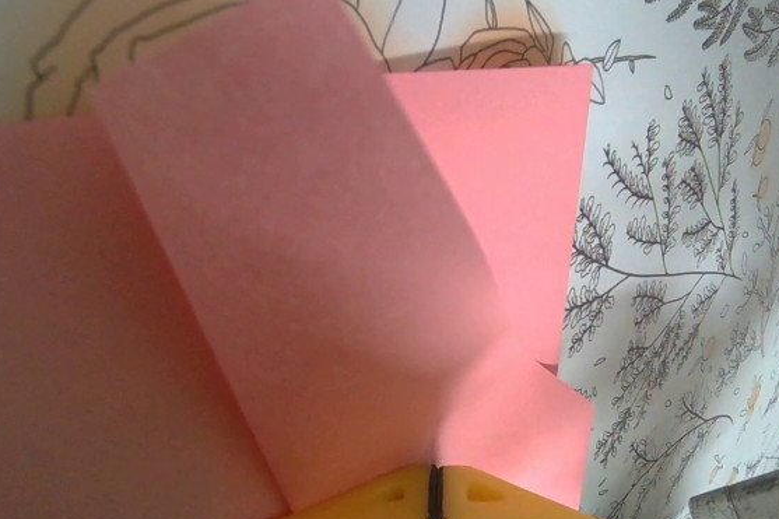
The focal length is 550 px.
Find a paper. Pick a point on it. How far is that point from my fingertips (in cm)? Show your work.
Where the fingertips would meet: pixel (433, 491), depth ≈ 9.4 cm
Paper: pixel (316, 238), depth ≈ 6.2 cm
Forward = object depth - fingertip depth = 6.2 - 9.4 = -3.2 cm
Right of the fingertips ≈ -1.4 cm
Down from the fingertips ≈ -4.0 cm
Total distance = √(forward² + right² + down²) = √((-3.2)² + (-1.4)² + (-4.0)²) = 5.3 cm
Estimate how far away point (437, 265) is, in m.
0.08
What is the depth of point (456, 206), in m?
0.07
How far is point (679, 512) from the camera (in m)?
0.22
